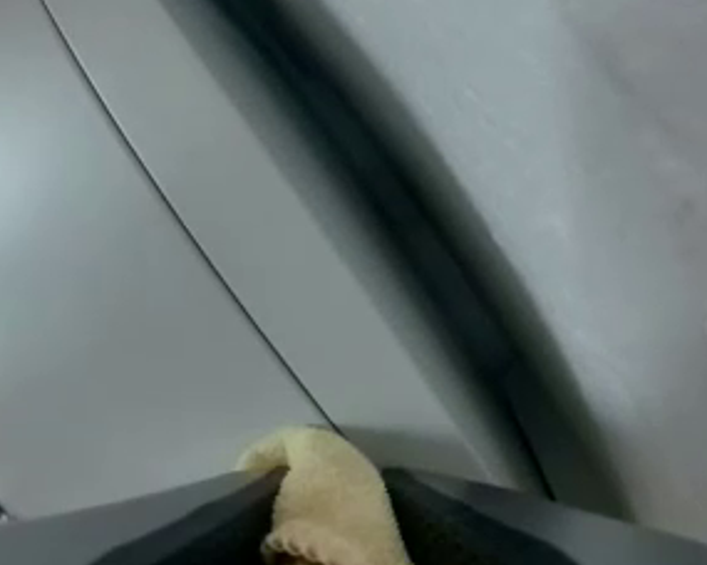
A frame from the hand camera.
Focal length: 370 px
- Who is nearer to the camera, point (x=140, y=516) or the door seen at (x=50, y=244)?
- point (x=140, y=516)
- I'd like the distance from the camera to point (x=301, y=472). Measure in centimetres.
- approx. 10.0 cm
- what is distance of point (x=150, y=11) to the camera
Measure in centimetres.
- approx. 8.2 cm
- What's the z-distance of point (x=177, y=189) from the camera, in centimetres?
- approx. 9.3 cm
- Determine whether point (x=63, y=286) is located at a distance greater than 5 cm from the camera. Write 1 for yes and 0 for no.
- 1
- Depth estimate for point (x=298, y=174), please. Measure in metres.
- approx. 0.094 m
